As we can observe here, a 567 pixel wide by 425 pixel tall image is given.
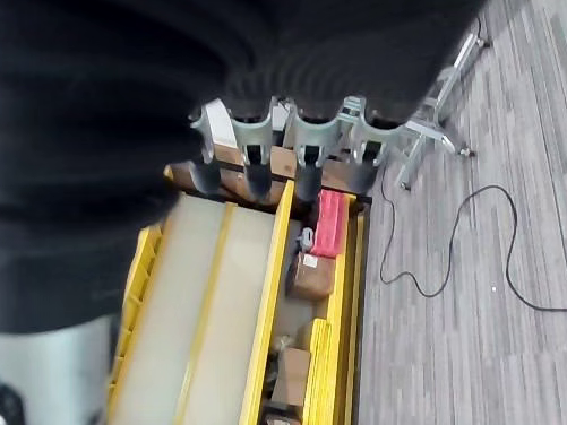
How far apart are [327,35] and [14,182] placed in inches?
2.75

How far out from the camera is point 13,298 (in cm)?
7.2

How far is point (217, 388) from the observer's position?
202.9cm

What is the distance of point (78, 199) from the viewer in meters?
0.07

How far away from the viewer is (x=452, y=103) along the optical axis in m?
1.78

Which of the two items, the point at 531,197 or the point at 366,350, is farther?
the point at 366,350

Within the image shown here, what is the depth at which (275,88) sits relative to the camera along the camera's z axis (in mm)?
102

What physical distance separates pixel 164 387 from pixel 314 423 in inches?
35.34

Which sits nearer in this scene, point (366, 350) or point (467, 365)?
point (467, 365)

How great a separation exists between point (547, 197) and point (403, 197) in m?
0.89

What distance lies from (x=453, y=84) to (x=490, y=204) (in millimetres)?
679

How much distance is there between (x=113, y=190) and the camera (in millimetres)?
81

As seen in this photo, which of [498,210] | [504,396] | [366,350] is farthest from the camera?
[366,350]

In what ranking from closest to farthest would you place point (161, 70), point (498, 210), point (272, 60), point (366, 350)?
point (161, 70) < point (272, 60) < point (498, 210) < point (366, 350)

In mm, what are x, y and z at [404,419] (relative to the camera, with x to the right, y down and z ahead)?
(504, 863, 1412)

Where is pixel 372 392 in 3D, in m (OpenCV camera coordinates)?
(0.449, 0.904, 1.706)

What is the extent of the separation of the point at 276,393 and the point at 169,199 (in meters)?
1.90

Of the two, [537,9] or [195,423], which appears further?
[195,423]

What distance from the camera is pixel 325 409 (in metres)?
1.72

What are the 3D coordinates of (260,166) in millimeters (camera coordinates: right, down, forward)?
(-14, -27, 218)

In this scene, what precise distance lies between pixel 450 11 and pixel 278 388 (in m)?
1.96

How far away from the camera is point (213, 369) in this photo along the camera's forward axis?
2.07m

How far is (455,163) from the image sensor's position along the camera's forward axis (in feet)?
5.25
